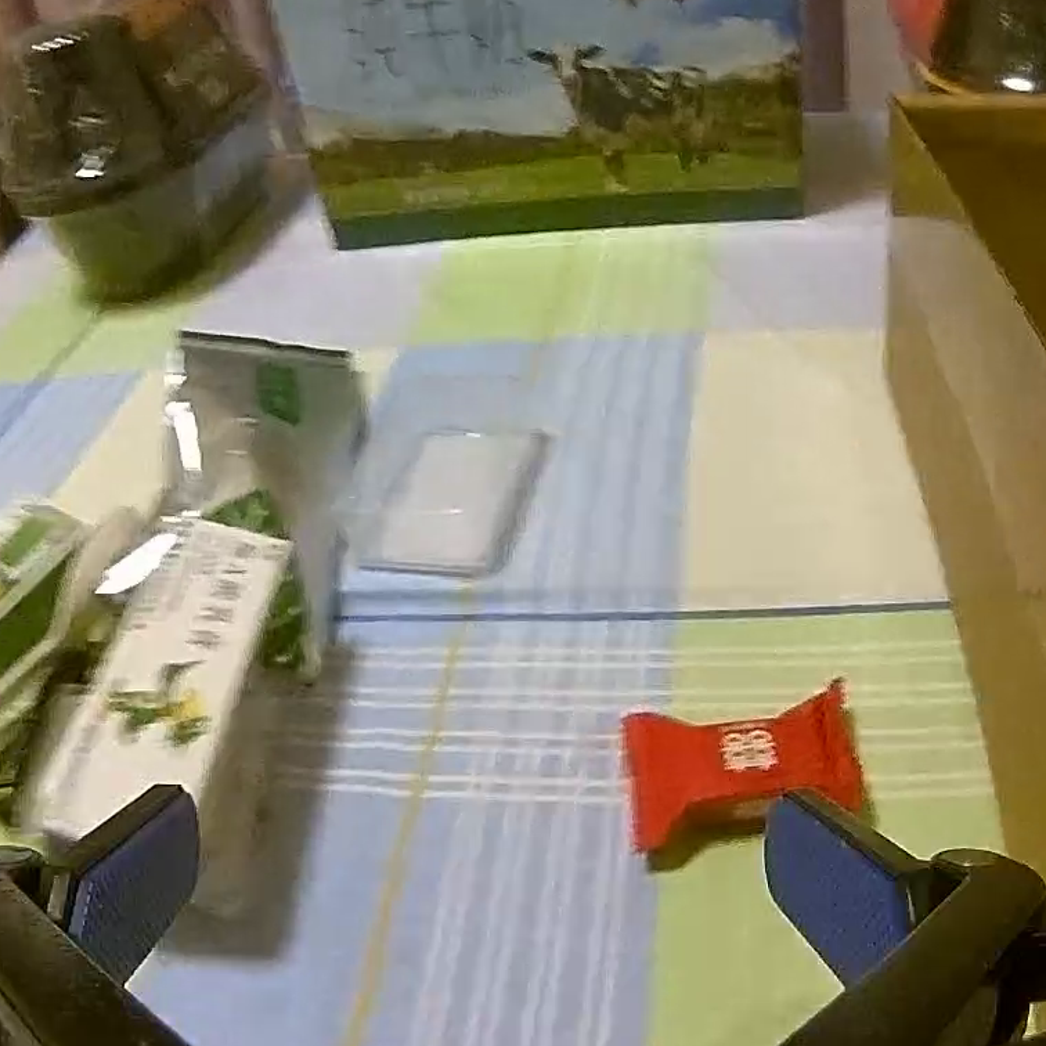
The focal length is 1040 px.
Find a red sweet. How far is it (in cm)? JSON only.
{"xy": [720, 774], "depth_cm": 27.3}
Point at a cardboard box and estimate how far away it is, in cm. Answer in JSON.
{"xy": [566, 43], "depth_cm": 48.1}
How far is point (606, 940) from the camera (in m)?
0.264
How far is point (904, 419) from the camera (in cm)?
37.9
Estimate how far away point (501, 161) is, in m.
0.535
